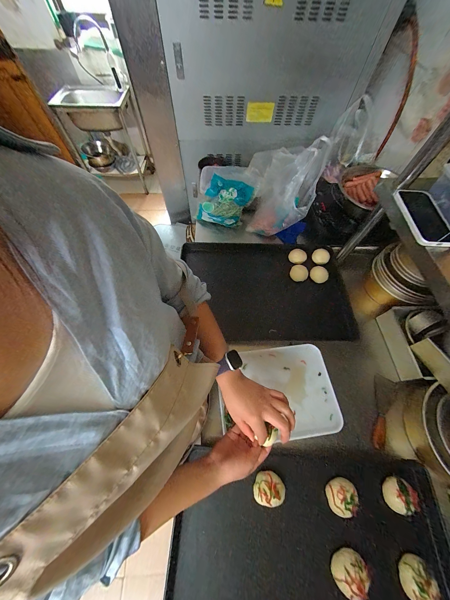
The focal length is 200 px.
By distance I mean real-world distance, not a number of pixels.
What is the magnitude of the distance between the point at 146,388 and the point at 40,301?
0.124 meters

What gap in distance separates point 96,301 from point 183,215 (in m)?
1.280

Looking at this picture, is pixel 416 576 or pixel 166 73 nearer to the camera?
pixel 416 576

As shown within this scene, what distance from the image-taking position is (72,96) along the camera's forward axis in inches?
64.90

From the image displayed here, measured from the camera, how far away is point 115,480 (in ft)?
0.587

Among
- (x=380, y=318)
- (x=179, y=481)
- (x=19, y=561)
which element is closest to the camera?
(x=19, y=561)

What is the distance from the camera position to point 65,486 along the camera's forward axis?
15.2 centimetres

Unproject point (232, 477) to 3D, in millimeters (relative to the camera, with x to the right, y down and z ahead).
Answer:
(15, 330, 380)

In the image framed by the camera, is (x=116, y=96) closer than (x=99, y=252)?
No

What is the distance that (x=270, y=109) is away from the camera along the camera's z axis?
81.9 centimetres

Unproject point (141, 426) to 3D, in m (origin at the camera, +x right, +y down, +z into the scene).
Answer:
(-0.083, 0.125, 0.202)

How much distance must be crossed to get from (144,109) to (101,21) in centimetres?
129.8

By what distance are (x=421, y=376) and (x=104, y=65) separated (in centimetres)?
263.2

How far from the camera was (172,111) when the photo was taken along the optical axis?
2.752 feet

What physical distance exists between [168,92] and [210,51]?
0.198m

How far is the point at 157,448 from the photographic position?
0.708 feet

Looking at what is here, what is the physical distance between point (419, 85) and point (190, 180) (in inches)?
37.83

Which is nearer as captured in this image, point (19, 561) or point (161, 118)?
point (19, 561)

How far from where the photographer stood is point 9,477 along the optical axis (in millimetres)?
134

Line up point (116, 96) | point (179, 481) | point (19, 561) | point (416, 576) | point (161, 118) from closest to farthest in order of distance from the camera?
point (19, 561), point (179, 481), point (416, 576), point (161, 118), point (116, 96)

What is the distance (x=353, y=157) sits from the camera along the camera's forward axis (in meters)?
0.918

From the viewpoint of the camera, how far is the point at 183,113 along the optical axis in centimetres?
85.0

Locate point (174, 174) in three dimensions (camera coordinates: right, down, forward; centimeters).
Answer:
(-27.1, -66.8, 109.0)
